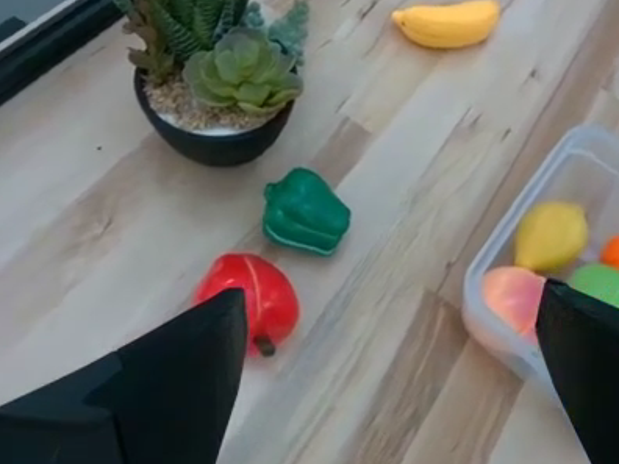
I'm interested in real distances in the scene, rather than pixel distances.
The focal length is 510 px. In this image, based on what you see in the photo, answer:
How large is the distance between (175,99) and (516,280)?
23.6 centimetres

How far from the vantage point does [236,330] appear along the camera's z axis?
3.90 inches

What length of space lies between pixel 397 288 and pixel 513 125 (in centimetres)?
18.0

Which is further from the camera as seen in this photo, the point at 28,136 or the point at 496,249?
the point at 28,136

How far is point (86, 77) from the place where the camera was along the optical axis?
38.4 centimetres

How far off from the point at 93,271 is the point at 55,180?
0.072 m

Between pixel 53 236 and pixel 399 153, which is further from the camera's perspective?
pixel 399 153

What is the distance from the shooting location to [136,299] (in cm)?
31.9

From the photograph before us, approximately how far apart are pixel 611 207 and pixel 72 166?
39.9 centimetres

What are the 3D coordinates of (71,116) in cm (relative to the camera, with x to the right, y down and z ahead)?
(-16.9, -8.3, 36.9)

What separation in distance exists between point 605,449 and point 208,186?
0.307 meters

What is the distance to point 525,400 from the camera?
0.312m

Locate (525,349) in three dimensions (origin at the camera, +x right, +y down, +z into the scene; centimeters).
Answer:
(11.2, 6.1, 25.6)

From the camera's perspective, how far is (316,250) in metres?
0.326

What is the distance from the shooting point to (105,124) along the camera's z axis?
36.9 cm

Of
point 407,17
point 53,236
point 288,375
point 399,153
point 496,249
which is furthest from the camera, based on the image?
point 407,17

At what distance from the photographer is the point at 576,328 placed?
87 mm

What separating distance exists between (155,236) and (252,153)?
0.083 metres

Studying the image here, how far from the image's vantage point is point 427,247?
0.351m

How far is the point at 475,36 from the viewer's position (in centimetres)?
42.3

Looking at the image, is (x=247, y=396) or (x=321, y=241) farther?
(x=321, y=241)

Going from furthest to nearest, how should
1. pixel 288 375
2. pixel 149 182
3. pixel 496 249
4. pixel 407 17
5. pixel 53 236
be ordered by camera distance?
pixel 407 17
pixel 149 182
pixel 53 236
pixel 288 375
pixel 496 249

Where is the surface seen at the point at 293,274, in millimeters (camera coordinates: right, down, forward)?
(-10, 27, 334)
